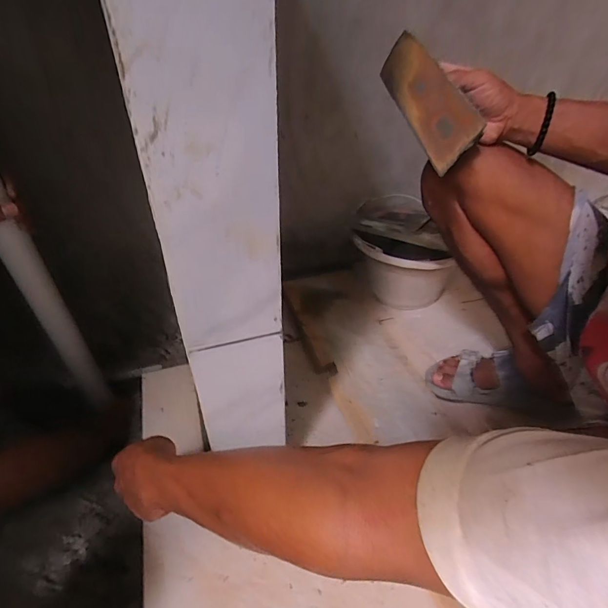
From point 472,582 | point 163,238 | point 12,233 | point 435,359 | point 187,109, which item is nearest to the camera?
point 472,582

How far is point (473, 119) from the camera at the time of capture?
0.42 metres

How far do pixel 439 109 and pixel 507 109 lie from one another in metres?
0.09

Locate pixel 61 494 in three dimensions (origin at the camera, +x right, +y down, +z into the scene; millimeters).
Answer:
(-369, 289, 578)

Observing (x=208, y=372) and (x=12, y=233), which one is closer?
(x=208, y=372)

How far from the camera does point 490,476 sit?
0.17 meters

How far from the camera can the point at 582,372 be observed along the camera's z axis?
48.2 cm

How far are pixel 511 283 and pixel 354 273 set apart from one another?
48.2 cm

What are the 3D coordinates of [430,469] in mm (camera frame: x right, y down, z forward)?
(63, 83, 190)

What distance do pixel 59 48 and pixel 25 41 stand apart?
0.149 ft

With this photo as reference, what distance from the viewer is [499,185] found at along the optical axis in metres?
0.49

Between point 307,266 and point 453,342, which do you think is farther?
point 307,266

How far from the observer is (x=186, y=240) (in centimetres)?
31.1

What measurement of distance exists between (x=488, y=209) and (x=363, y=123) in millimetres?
442

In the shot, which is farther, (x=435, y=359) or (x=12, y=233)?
(x=435, y=359)

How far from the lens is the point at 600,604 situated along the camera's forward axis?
0.445 feet

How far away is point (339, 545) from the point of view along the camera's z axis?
8.10 inches

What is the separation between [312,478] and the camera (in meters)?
0.23

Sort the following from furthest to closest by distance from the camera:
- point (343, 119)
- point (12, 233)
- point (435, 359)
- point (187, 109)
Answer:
point (343, 119), point (435, 359), point (12, 233), point (187, 109)

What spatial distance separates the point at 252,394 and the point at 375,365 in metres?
0.34

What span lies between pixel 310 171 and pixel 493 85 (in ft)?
1.54

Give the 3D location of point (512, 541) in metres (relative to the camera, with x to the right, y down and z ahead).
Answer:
(0.086, 0.099, 0.158)

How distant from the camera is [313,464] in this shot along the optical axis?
25.0 centimetres
